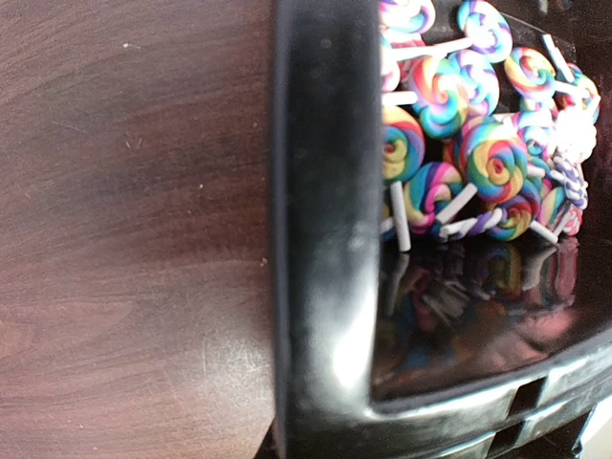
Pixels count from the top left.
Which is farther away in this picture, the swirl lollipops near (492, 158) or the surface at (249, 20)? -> The surface at (249, 20).
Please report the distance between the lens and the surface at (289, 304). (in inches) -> Roughly 1.3 in.
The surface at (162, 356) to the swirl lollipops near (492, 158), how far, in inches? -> Roughly 7.1 in.
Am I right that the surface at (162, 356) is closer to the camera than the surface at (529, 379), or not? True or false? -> False.
